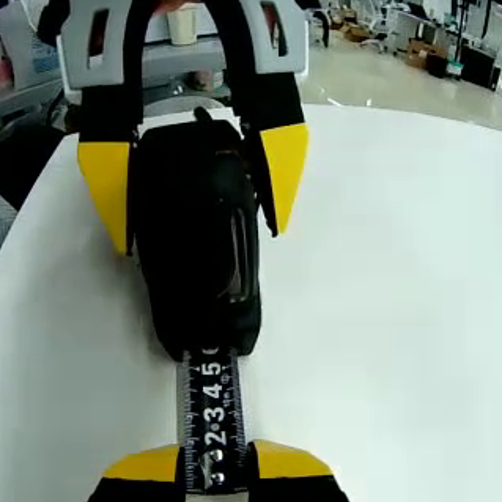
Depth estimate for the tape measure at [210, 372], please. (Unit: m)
0.135 m.
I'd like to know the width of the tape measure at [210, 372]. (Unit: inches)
0.9 in.
